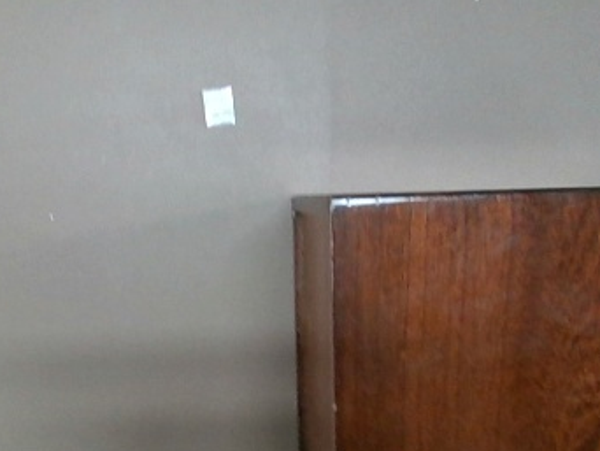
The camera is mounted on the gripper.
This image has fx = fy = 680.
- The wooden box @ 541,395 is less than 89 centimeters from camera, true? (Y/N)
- Y
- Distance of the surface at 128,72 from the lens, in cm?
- 55.4 centimeters
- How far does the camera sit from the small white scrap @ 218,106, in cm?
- 56.4 centimeters
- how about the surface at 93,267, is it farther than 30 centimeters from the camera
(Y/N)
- Y
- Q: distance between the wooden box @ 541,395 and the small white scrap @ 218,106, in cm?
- 32.9 centimeters
